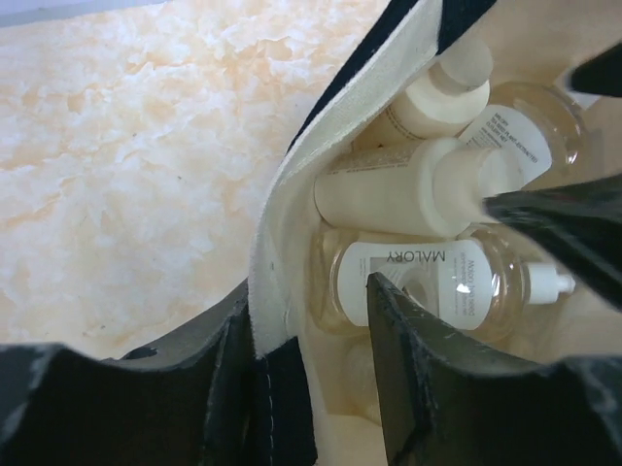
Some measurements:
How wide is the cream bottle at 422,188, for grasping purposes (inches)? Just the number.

2.5

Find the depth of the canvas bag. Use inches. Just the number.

4.1

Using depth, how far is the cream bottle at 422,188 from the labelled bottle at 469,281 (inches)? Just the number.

3.1

